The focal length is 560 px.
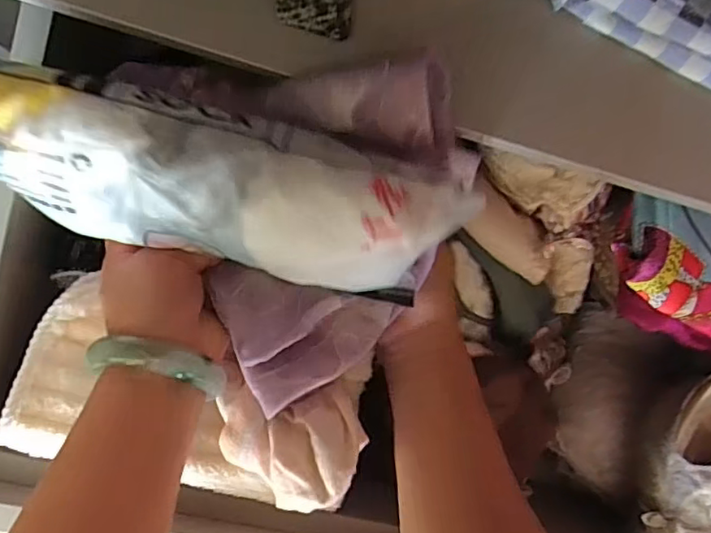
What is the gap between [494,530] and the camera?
12.00 inches

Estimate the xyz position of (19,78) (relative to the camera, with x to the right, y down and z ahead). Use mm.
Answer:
(-146, -82, 243)

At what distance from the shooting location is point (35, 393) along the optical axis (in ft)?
1.049

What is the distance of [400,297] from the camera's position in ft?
1.160

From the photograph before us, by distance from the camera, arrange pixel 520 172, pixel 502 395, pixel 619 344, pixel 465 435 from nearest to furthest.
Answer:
pixel 465 435, pixel 520 172, pixel 502 395, pixel 619 344

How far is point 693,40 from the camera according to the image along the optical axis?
310 mm

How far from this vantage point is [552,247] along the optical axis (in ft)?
1.284

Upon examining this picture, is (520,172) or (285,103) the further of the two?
(520,172)

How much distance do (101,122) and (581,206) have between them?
0.295 meters

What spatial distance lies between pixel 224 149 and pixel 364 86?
0.243 feet

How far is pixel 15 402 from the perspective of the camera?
31.6 cm

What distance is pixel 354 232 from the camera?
0.859 ft

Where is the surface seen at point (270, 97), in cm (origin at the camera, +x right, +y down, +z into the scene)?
(-4.5, -8.8, 29.4)

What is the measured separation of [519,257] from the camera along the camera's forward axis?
0.394m

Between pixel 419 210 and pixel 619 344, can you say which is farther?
pixel 619 344

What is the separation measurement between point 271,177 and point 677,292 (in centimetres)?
28.5

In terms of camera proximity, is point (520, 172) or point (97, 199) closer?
point (97, 199)

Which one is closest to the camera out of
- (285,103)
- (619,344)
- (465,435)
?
(285,103)

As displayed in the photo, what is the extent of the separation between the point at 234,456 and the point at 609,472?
12.14 inches

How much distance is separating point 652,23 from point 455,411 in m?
0.242

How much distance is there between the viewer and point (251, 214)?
0.847ft

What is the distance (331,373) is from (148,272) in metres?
0.116

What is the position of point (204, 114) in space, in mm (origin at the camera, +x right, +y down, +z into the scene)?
(-70, -70, 259)
